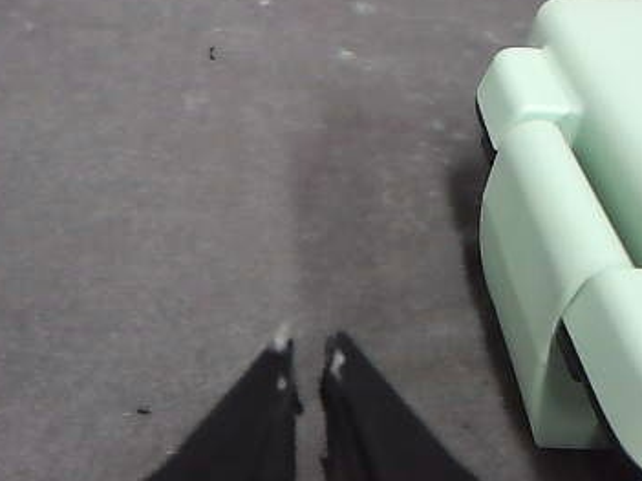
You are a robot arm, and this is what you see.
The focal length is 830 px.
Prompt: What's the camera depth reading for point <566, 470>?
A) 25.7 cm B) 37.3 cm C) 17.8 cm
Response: A

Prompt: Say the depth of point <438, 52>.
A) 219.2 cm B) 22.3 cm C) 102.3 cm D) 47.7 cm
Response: D

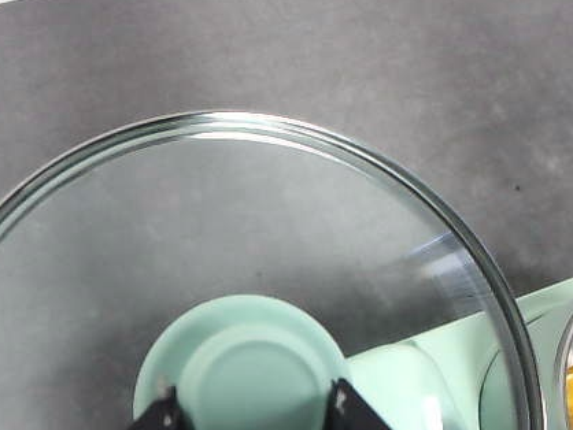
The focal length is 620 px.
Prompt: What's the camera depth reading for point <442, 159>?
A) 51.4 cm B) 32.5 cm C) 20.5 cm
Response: A

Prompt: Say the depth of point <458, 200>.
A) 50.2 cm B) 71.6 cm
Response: A

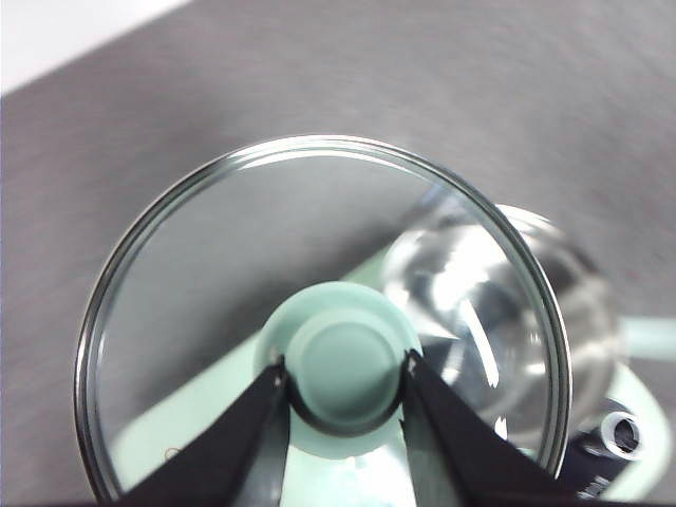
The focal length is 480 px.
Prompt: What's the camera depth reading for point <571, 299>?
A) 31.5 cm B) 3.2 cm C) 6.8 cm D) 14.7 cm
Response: A

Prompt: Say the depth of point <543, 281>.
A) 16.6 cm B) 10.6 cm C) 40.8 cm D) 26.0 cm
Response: A

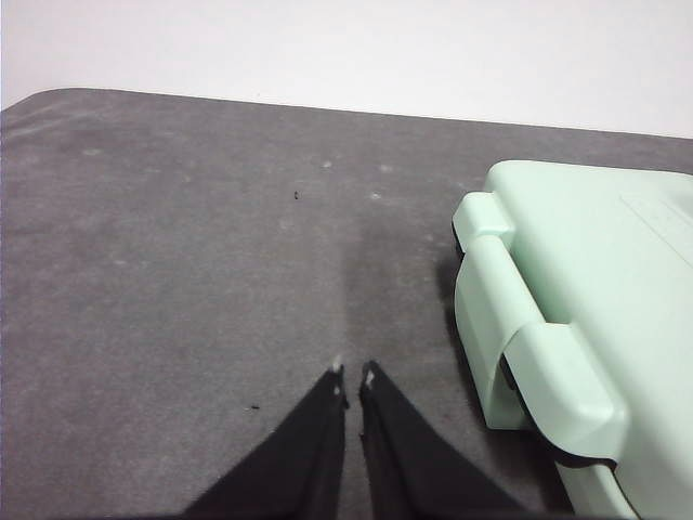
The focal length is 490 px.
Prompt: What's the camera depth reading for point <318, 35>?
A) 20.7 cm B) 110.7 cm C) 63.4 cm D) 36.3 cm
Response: C

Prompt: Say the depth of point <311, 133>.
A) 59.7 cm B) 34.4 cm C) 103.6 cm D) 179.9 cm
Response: A

